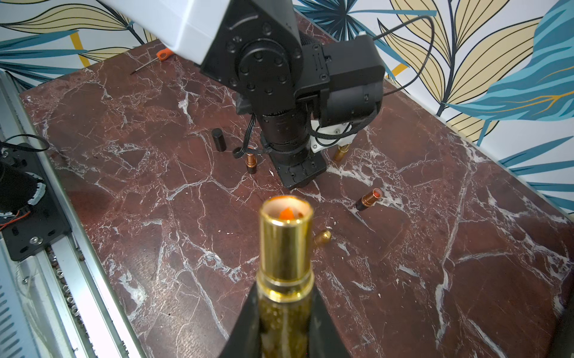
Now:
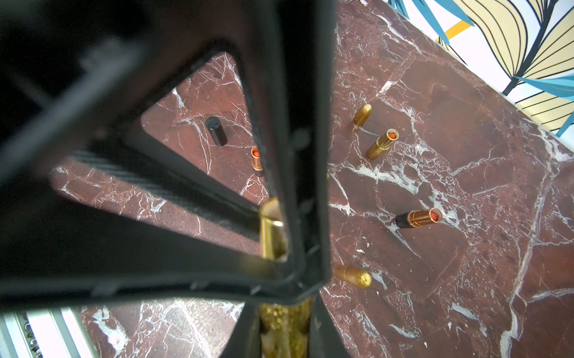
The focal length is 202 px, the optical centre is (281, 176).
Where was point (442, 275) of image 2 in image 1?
[391, 244]
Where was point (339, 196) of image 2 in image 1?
[312, 188]
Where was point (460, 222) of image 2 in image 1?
[404, 206]
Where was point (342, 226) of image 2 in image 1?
[315, 210]
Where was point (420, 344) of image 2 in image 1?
[375, 295]
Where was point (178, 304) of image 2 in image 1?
[187, 268]
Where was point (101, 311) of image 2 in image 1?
[125, 275]
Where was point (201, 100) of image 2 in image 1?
[206, 118]
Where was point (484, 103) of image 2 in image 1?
[421, 121]
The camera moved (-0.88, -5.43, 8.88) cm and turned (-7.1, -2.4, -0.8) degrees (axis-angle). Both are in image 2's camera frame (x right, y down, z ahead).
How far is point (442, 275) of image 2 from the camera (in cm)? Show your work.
In image 1: (391, 244)
Lens distortion: small, but non-square pixels can throw off triangulation
Depth by eye ~ 27.4 cm
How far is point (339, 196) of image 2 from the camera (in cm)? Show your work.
In image 1: (312, 188)
Lens distortion: small
Without the rotation = (312, 188) rotated by (7.1, 2.4, 0.8) degrees = (321, 163)
Shift in y = 163 - 196 = -33 px
Pixels from centre = 163 - 176 = -13 px
Depth = (focal length * move down - pixels from centre * move ahead) / shift = (202 * (-5.43) - (-13) * 8.88) / (-33) = (-1096.86 - (-115.44)) / (-33) = -981.42 / (-33) = 29.7 cm
